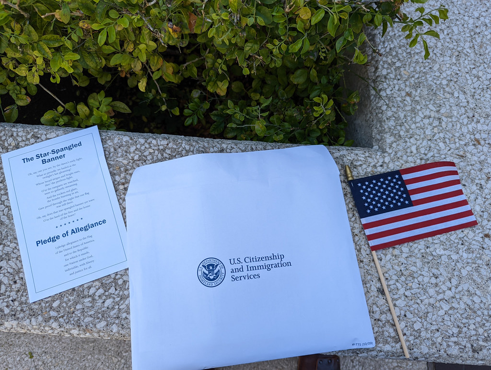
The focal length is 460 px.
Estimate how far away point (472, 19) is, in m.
0.585
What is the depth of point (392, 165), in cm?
53.7
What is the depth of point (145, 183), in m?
0.501
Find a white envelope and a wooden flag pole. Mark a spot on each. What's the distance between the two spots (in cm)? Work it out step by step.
White envelope: at (242, 259), depth ≈ 48.5 cm
Wooden flag pole: at (384, 284), depth ≈ 50.0 cm
Gap in the image plane ≈ 15.8 cm
Depth gap = 50.0 − 48.5 = 1.5 cm
Straight-line distance = √(gap in the image plane² + depth gap²) = √(15.8² + 1.5²) = 15.9 cm
